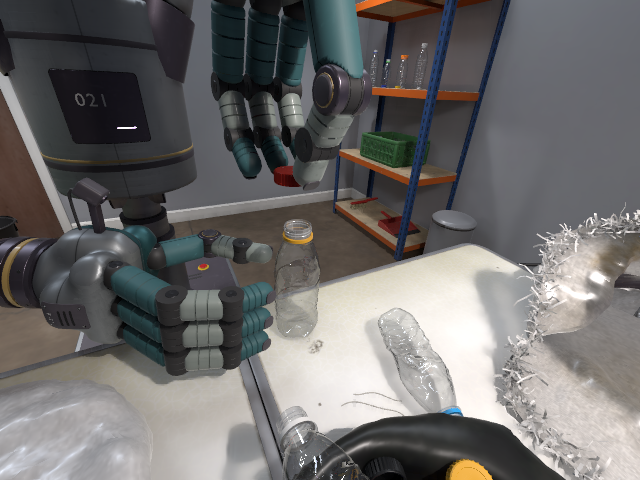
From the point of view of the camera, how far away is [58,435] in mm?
248

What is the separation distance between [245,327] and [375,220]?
2035mm

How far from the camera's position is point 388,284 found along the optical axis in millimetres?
540

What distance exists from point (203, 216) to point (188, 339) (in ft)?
7.45

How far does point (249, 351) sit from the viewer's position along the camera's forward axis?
0.33 m

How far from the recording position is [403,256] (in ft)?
6.50

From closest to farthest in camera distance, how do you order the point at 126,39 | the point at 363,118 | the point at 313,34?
1. the point at 313,34
2. the point at 126,39
3. the point at 363,118

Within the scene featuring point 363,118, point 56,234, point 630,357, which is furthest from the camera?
point 363,118

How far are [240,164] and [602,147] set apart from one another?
5.250 feet

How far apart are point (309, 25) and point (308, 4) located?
0.040 ft

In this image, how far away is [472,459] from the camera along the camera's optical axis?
0.712 feet

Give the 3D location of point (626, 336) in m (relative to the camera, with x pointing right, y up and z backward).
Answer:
(0.478, -0.150, -0.440)

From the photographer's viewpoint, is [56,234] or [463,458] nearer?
[463,458]

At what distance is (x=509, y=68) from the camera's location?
145.7 cm

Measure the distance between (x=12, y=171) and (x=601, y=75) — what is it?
310.8 centimetres

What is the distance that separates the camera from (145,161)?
0.69m

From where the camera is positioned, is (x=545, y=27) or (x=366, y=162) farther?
(x=366, y=162)

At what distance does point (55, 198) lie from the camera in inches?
73.62

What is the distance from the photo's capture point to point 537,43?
1.33 meters

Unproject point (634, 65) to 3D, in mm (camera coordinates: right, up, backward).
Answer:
(1202, 667, -1078)

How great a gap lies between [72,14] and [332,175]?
92.44 inches

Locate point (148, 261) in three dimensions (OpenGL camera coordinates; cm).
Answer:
(-23.3, -2.9, -38.3)
